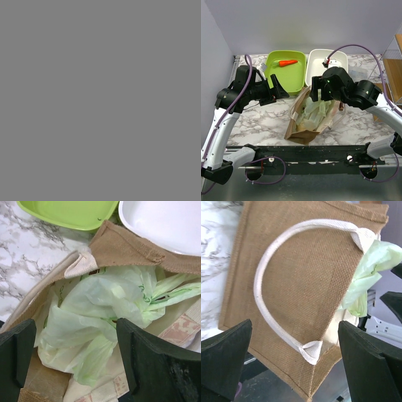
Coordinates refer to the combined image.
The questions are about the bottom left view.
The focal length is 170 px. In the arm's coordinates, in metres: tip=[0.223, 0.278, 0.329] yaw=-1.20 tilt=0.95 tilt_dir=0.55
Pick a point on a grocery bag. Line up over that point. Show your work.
Grocery bag: at (94, 312)
Spot straight below the gripper: (89, 319)
Gap right in the image ≈ 0.006 m
Gap up in the image ≈ 0.008 m
Image right, in the arm's axes = (cos(yaw), sin(yaw)) = (cos(-1.20), sin(-1.20)) = (0.362, -0.932)
Image up, in the arm's axes = (-sin(yaw), cos(yaw)) = (0.932, 0.362)
Move = gap right × image right + gap up × image up = 0.006 × (0.362, -0.932) + 0.008 × (0.932, 0.362) = (0.010, -0.003) m
Target = tip + move = (0.223, 0.278) + (0.010, -0.003) = (0.233, 0.275) m
Distance to move = √(0.010² + (-0.003)²) = 0.010 m
Lined up before the move (within 0.02 m)? 0.010 < 0.02, so yes
